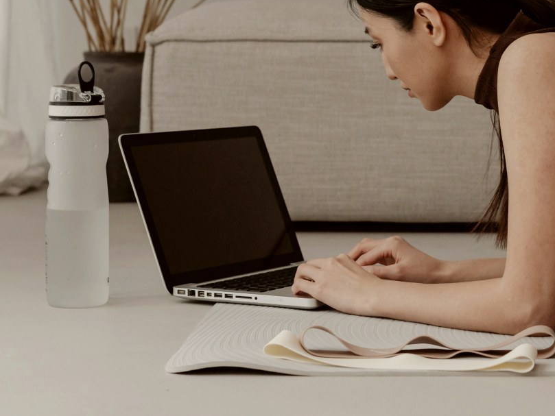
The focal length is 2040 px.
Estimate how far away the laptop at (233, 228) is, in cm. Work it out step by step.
Endpoints: (119, 138), (321, 304)
Real size ≈ 33.8 cm
Size in pixels = √((321 - 119)² + (304 - 138)²) = 261 px
Depth = focal length × real size / size in pixels = 2040 × 33.8 / 261 = 264.2 cm
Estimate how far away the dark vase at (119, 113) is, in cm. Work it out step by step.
Endpoints: (114, 52), (110, 202)
Real size ≈ 25.7 cm
Size in pixels = √((114 - 110)² + (202 - 52)²) = 150 px
Depth = focal length × real size / size in pixels = 2040 × 25.7 / 150 = 349.5 cm
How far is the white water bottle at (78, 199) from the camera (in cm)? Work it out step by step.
Endpoints: (81, 62), (84, 308)
Real size ≈ 30.1 cm
Size in pixels = √((84 - 81)² + (308 - 62)²) = 246 px
Depth = focal length × real size / size in pixels = 2040 × 30.1 / 246 = 249.6 cm
